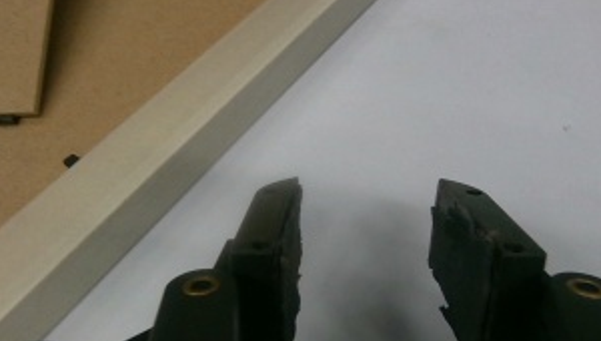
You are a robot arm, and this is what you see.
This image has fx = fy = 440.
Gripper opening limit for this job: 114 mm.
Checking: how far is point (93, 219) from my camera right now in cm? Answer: Approx. 12.5 centimeters
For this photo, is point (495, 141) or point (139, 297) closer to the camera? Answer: Point (139, 297)
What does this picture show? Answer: A black two-fingered gripper is open above a plain white surface, with a pale wooden rail running diagonally beside it.
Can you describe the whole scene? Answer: Two dark gripper fingers with worn inner faces reach in from the bottom of the view over an empty white surface. A pale wooden rail crosses diagonally on the left, separating the white area from a brown board-like surface. Part of another brown panel shows in the top left corner.
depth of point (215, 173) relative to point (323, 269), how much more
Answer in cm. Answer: Approx. 2.3 centimeters
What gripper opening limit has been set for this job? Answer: The gripper opening limit is 114 mm.
